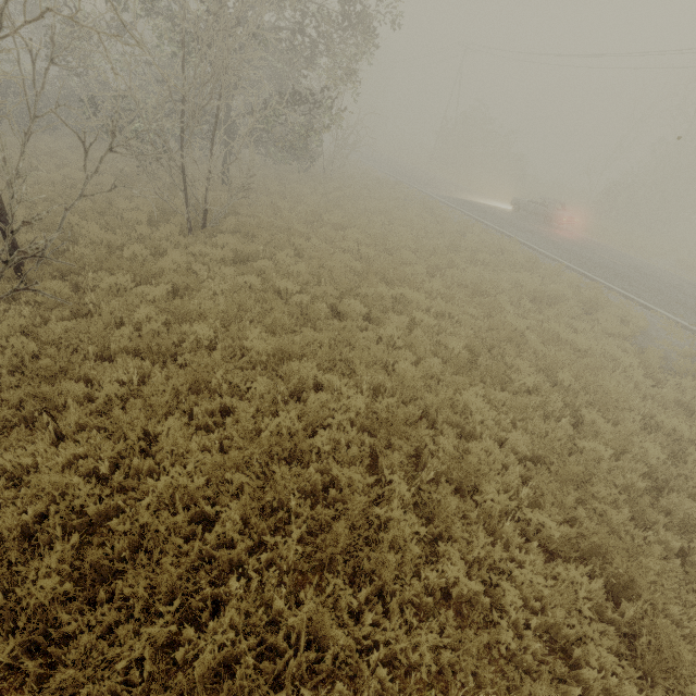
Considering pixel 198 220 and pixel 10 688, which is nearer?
pixel 10 688

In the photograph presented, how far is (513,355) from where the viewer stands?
7.79 m

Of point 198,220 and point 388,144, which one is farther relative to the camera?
point 388,144

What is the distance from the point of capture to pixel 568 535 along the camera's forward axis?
14.7 feet

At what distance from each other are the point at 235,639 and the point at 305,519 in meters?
1.36

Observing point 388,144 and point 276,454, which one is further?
point 388,144

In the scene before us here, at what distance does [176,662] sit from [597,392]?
8587 millimetres

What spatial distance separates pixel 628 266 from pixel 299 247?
16192 millimetres

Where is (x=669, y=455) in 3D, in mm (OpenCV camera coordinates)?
(6154, 2051, 6664)

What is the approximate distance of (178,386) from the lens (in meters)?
5.46

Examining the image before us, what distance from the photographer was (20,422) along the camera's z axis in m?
4.82

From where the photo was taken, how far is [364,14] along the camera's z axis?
41.3 ft

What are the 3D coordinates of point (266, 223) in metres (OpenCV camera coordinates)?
(-2.84, -4.37, 12.22)

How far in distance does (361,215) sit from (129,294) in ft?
36.5

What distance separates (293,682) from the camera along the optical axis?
3.24 metres

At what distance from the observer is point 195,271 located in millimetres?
9359

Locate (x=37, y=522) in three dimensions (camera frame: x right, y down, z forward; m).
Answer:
(-3.41, 1.92, 3.82)

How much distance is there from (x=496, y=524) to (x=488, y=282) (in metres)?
8.49

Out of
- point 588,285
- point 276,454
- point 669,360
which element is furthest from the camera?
point 588,285

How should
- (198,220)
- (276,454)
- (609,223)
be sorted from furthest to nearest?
(609,223)
(198,220)
(276,454)

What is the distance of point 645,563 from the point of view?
4.12m

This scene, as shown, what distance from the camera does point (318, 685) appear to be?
10.7 ft

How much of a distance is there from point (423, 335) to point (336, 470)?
15.1ft
